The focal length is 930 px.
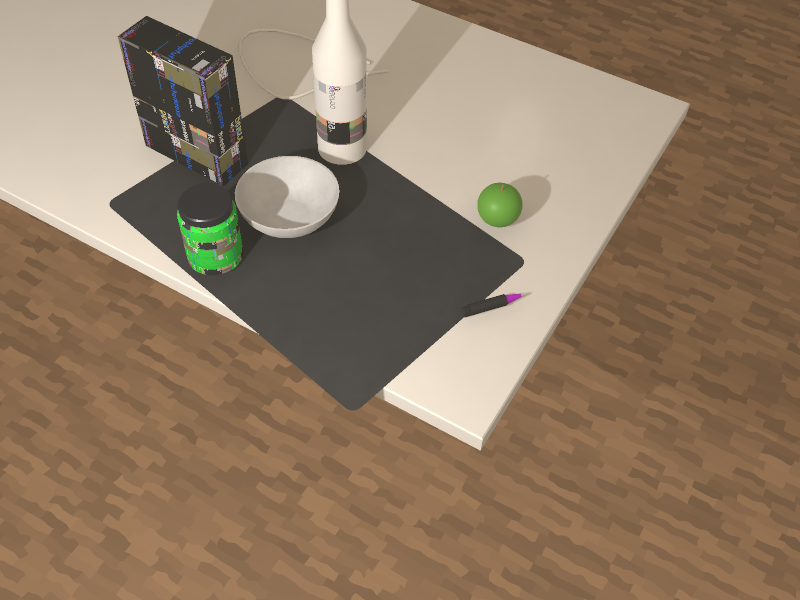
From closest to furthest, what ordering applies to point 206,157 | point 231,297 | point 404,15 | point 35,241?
point 231,297
point 206,157
point 404,15
point 35,241

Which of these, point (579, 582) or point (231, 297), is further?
point (579, 582)

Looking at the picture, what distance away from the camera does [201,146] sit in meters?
1.345

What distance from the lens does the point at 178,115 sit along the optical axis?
1324 millimetres

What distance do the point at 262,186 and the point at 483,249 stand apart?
336mm

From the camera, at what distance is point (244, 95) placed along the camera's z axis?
59.64 inches

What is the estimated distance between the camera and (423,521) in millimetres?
2050

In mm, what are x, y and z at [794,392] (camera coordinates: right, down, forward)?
(971, 228, 2282)

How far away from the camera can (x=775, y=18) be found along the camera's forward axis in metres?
3.234

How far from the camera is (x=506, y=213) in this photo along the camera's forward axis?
1.307 meters

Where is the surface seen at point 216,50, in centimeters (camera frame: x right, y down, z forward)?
(-24.9, -33.9, 126.0)

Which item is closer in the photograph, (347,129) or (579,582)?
(347,129)

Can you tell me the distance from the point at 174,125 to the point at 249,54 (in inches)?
11.57

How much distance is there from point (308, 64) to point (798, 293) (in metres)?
1.566

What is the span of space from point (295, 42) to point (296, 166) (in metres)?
0.346

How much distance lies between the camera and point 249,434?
7.131ft

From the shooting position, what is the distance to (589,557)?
6.587ft
